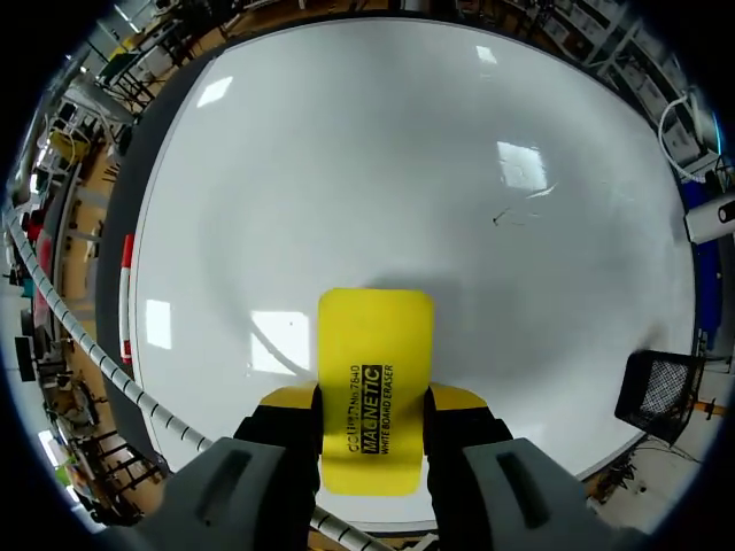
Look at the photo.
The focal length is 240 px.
For the yellow eraser at pixel 376,367 and pixel 500,176, which is farther from the camera? Tell me briefly.

Pixel 500,176, it's more distant.

Depth-wise, pixel 303,379 or pixel 325,82: which comes first? Tell me briefly.

pixel 303,379

How much distance separates the camera from pixel 519,293? I need it in centimetres. Tell me briefly.

Approximately 14.3 centimetres.

